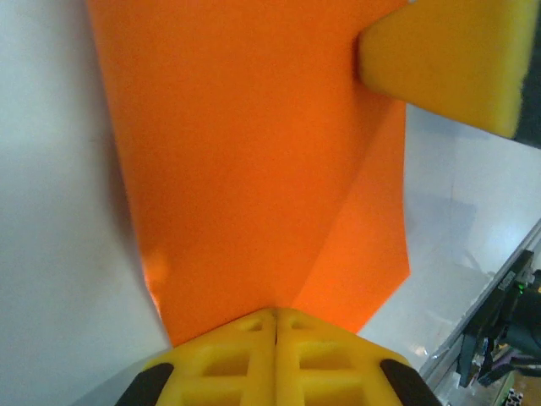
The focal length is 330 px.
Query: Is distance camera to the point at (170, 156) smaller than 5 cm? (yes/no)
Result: No
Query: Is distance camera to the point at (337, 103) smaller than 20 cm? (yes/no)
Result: Yes
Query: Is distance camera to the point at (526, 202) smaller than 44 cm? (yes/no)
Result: Yes
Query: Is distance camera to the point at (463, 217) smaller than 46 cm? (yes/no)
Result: Yes
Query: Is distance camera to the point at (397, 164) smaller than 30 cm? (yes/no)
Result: Yes
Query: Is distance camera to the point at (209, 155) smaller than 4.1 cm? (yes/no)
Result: No
